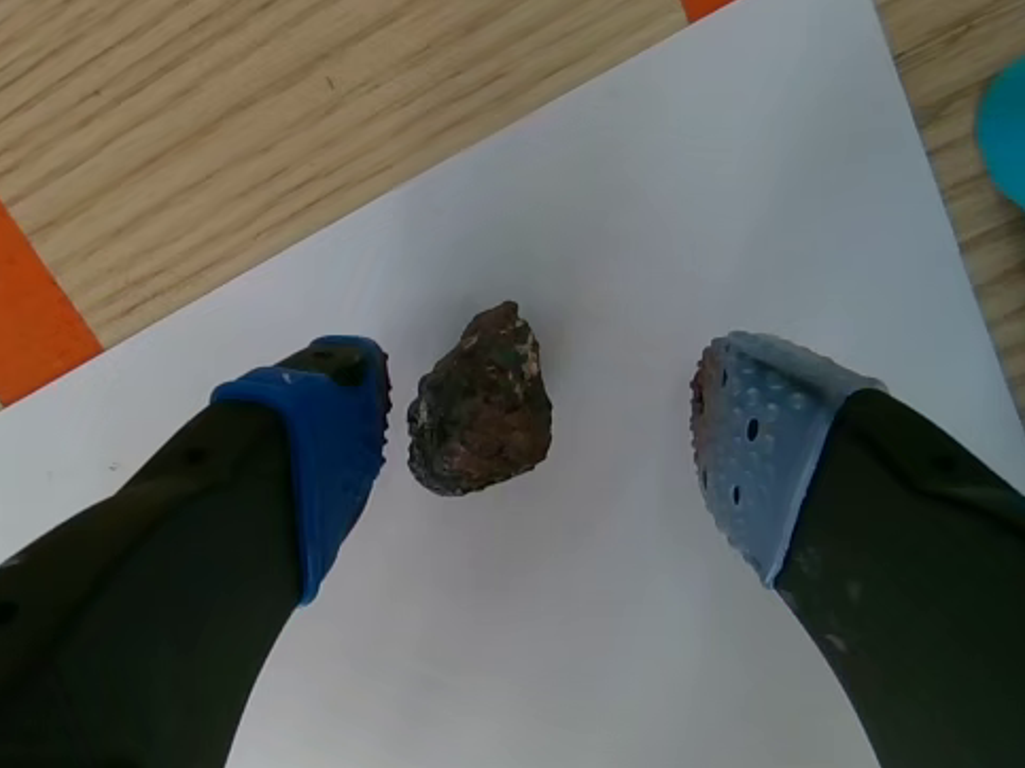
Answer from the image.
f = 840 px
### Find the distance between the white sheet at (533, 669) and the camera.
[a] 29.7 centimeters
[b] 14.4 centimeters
b

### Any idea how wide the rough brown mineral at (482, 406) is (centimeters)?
2.0 centimeters

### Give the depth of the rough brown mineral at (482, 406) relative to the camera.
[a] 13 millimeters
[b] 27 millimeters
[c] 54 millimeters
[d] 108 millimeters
d

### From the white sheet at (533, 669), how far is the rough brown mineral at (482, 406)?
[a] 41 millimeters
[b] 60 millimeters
b

